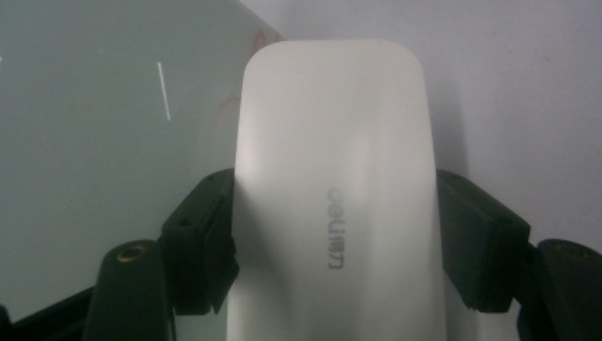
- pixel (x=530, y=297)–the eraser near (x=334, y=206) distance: 45 mm
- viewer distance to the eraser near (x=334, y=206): 80 mm
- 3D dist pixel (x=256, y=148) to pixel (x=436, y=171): 51 mm
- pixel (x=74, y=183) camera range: 80 mm
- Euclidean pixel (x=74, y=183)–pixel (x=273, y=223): 53 mm
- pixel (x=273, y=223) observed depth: 81 mm
